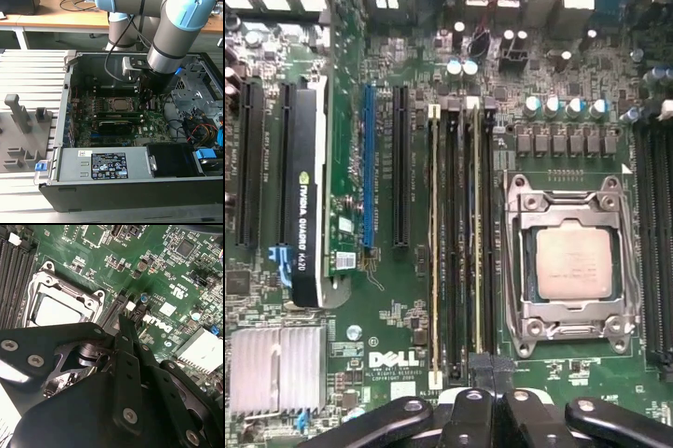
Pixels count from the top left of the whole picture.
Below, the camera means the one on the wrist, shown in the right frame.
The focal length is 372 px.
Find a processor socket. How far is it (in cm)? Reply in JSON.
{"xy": [572, 264], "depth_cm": 20.7}
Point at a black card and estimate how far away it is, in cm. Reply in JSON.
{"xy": [305, 187], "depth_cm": 13.6}
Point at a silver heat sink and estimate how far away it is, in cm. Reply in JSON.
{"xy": [277, 369], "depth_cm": 18.6}
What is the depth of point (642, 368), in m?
0.21
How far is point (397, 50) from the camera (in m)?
0.22
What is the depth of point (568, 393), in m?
0.21
